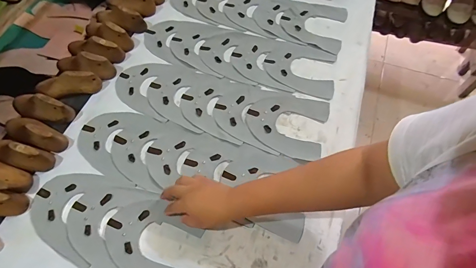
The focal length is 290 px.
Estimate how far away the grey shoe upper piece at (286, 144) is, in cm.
61.0
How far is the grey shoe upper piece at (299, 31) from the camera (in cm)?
75.0
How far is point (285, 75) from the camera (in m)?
0.680
